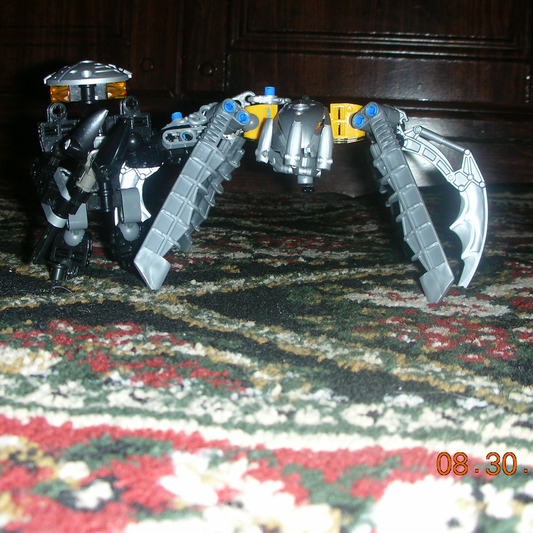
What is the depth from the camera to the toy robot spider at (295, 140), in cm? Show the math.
Edge pixels: (32, 168), (488, 207)
Actual size parallel to the image plane: about 22.0 cm
Size in pixels = sqrt((488 - 32)^2 + (207 - 168)^2) = 458 px
Focal length: about 890 px
Distance from the camera = focal length * actual size / size in pixels = 890 * 22.0 / 458 = 42.8 cm
